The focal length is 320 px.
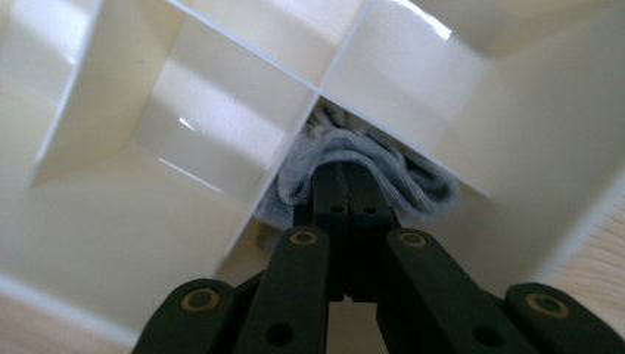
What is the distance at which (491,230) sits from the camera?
87 millimetres

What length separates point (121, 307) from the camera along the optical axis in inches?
2.98

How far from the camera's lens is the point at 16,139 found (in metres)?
0.11

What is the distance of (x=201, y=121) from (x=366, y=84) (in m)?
0.07

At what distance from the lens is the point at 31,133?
0.11 m

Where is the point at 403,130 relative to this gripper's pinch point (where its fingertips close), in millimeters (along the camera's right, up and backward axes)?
(30, 26, -22)

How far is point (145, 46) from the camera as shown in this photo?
0.356ft

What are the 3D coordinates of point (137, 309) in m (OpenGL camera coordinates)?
(-0.043, -0.032, -0.078)

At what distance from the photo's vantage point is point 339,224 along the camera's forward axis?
75 mm

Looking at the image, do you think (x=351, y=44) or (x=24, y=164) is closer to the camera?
(x=24, y=164)

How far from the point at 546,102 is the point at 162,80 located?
0.13 meters

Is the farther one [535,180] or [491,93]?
[491,93]

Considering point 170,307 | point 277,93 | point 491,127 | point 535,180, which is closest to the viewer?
point 170,307

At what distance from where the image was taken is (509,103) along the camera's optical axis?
10.7 cm

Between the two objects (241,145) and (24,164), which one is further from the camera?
(241,145)

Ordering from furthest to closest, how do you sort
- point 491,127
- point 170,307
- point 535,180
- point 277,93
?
point 277,93 > point 491,127 > point 535,180 > point 170,307

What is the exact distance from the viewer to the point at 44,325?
0.531 ft

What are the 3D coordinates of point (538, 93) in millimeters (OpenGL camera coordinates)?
(68, 25, -96)

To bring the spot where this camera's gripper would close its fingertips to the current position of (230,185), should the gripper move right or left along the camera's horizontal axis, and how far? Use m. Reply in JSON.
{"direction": "left", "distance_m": 0.045}

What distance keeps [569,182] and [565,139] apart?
13 mm

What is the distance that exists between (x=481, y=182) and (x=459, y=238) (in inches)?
0.77

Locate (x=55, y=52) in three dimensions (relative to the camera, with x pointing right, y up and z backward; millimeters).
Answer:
(-101, 49, -126)

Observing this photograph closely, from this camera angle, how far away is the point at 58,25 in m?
0.12

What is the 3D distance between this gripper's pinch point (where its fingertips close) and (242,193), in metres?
0.05

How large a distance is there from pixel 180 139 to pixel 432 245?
0.11m

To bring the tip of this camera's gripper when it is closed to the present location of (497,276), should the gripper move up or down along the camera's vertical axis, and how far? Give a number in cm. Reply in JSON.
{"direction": "down", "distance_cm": 1.8}

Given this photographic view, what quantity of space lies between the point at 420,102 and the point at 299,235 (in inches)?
3.49
